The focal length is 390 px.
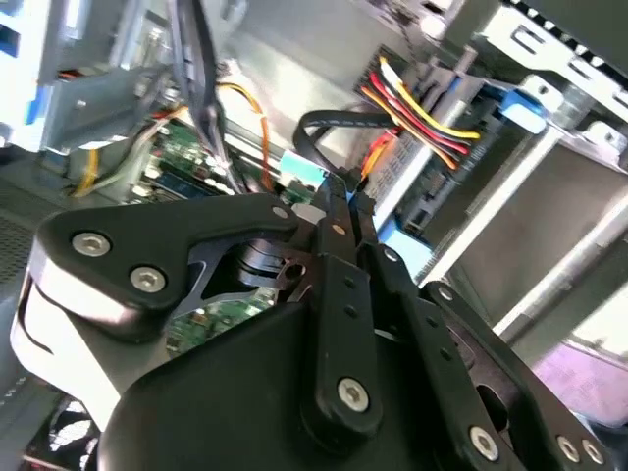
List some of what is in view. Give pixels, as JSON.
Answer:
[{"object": "black wire", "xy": [328, 122]}]

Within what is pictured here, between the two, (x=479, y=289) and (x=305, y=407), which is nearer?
(x=305, y=407)

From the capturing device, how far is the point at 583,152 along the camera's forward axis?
0.184 metres

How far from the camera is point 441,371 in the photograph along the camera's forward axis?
7.7 cm

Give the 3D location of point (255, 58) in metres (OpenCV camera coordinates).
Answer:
(-0.043, -0.133, 0.293)

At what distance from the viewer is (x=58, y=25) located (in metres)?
0.133

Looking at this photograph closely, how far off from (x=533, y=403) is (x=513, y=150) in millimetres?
115

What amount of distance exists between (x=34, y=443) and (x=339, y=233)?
305 mm

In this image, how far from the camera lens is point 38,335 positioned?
0.077m

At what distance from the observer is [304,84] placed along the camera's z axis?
0.301 m

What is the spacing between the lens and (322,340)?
71 mm

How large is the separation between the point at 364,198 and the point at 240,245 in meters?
0.069

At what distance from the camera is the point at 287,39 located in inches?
11.29

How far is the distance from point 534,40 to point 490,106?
3.0cm

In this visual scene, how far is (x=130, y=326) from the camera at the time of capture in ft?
0.219

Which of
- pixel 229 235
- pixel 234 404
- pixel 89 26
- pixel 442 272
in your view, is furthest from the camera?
pixel 442 272

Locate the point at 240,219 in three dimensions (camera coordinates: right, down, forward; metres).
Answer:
(-0.018, -0.004, 0.101)

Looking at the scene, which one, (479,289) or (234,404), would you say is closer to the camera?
(234,404)
